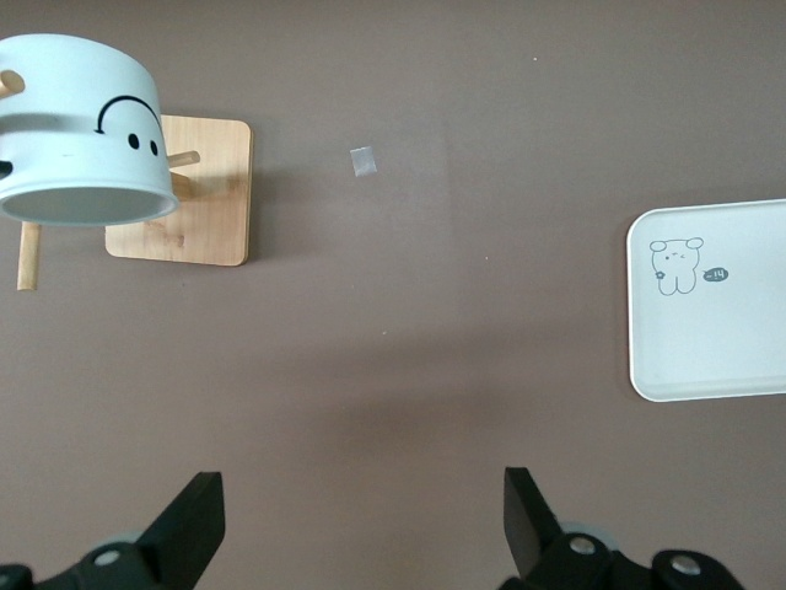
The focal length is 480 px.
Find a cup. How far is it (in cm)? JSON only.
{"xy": [74, 137], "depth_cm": 25.0}
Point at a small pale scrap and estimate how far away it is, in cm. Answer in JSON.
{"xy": [364, 160], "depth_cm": 52.9}
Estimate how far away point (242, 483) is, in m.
0.571
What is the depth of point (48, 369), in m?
0.561
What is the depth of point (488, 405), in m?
0.555
